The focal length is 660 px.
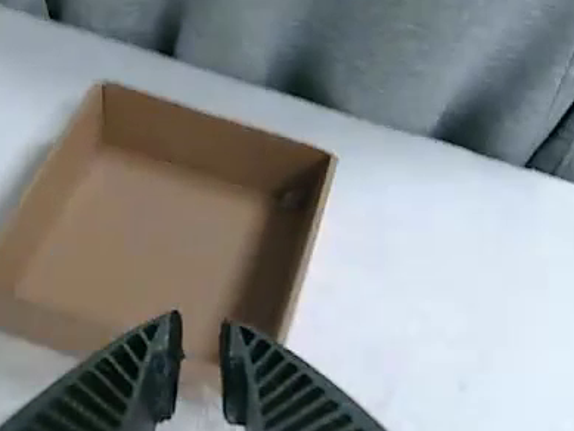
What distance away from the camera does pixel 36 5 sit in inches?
21.37

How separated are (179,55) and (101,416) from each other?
0.47 m

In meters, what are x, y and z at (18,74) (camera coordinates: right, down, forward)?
(-0.195, -0.103, 0.474)

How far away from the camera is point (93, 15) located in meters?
0.53

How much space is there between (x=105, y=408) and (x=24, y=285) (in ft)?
1.00

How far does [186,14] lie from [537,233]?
0.998ft

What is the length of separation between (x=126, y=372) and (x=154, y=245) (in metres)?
0.31

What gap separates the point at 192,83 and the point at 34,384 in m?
0.27

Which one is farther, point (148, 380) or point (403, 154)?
point (403, 154)

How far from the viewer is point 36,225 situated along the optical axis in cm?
38.5

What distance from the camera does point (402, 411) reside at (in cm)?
38.2

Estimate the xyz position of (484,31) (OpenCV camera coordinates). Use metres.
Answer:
(0.133, -0.124, 0.470)

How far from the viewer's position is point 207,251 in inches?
16.87

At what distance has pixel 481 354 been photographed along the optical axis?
1.364 ft

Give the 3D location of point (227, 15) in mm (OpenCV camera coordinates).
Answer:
(-44, -148, 494)

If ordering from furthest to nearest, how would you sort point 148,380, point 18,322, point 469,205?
point 469,205, point 18,322, point 148,380

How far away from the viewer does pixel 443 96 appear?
0.51 metres

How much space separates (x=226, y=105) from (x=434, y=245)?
0.19 meters

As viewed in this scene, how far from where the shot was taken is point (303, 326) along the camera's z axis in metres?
0.41

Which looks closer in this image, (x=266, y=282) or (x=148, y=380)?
(x=148, y=380)

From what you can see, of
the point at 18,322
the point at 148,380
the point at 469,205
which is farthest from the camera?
the point at 469,205

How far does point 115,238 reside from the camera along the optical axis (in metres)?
0.42
